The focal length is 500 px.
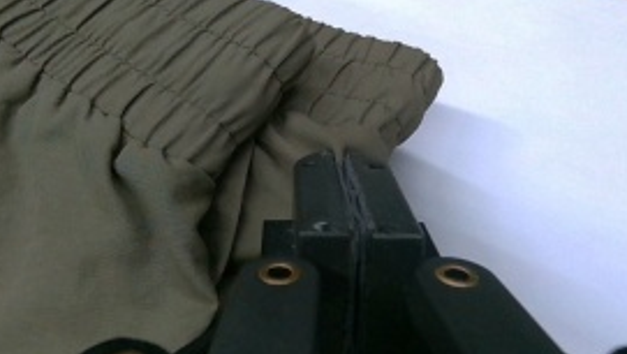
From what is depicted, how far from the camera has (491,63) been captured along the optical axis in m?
0.208

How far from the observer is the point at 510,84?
0.659ft

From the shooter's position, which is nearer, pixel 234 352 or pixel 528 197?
pixel 234 352

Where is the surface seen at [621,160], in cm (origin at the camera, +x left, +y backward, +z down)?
(-10.6, -17.8, -0.6)

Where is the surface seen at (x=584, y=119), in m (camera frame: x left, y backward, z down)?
(-0.100, -0.189, -0.022)

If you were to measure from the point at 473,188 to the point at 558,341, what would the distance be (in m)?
0.053

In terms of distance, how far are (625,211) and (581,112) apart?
0.043 m

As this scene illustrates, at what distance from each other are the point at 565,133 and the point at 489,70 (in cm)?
3.9

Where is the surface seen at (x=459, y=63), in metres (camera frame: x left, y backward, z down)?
(-0.060, -0.208, -0.047)

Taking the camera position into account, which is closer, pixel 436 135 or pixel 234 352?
pixel 234 352

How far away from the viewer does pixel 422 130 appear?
0.190 metres

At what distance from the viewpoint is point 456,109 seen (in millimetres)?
195

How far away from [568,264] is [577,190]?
2.8 centimetres

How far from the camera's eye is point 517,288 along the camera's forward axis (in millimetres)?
155

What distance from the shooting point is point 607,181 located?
0.174m

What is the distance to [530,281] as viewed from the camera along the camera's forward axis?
0.511 feet

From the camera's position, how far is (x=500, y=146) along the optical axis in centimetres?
18.4

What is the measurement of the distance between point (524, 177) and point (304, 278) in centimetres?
12.9

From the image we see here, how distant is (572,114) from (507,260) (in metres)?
0.069

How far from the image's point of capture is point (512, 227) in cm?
16.6
